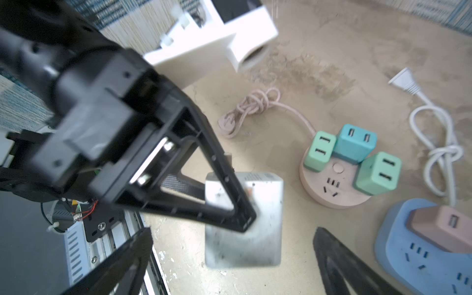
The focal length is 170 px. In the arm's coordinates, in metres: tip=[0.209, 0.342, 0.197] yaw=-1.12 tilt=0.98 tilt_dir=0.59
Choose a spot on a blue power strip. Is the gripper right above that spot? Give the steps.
Blue power strip: pixel (430, 274)
Spot straight below the gripper: (236, 240)
Offset right in the picture ≈ 0.190 m
Offset up in the picture ≈ -0.031 m
Picture right, in the arm's axes = (cos(yaw), sin(yaw)) = (cos(-1.12), sin(-1.12)) = (0.436, -0.900)
Picture up, in the arm's axes = (-sin(yaw), cos(yaw)) = (0.900, 0.436)
Move = offset right · picture right + offset up · picture up = 0.190 · (0.436, -0.900) + (-0.031) · (0.900, 0.436) = (0.055, -0.185) m
Target = tip + move = (0.209, 0.342) + (0.055, -0.185) = (0.264, 0.157) m
Length of the move = √(0.055² + (-0.185)²) = 0.193 m
Lined up (within 0.02 m)? 0.193 ≥ 0.02, so no
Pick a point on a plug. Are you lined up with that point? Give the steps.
Plug: pixel (376, 180)
Spot straight below the gripper: (236, 240)
Offset right in the picture ≈ 0.146 m
Offset up in the picture ≈ 0.057 m
Picture right, in the arm's axes = (cos(yaw), sin(yaw)) = (cos(-1.12), sin(-1.12)) = (0.436, -0.900)
Picture up, in the arm's axes = (-sin(yaw), cos(yaw)) = (0.900, 0.436)
Move = offset right · picture right + offset up · picture up = 0.146 · (0.436, -0.900) + 0.057 · (0.900, 0.436) = (0.115, -0.107) m
Target = tip + move = (0.209, 0.342) + (0.115, -0.107) = (0.324, 0.235) m
Length of the move = √(0.115² + (-0.107)²) = 0.157 m
Lined up (within 0.02 m)? 0.157 ≥ 0.02, so no
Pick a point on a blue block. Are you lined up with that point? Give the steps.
Blue block: pixel (356, 141)
Spot straight below the gripper: (236, 240)
Offset right in the picture ≈ 0.140 m
Offset up in the picture ≈ 0.102 m
Picture right, in the arm's axes = (cos(yaw), sin(yaw)) = (cos(-1.12), sin(-1.12)) = (0.436, -0.900)
Picture up, in the arm's axes = (-sin(yaw), cos(yaw)) = (0.900, 0.436)
Move = offset right · picture right + offset up · picture up = 0.140 · (0.436, -0.900) + 0.102 · (0.900, 0.436) = (0.153, -0.082) m
Target = tip + move = (0.209, 0.342) + (0.153, -0.082) = (0.362, 0.260) m
Length of the move = √(0.153² + (-0.082)²) = 0.174 m
Lined up (within 0.02 m)? 0.174 ≥ 0.02, so no
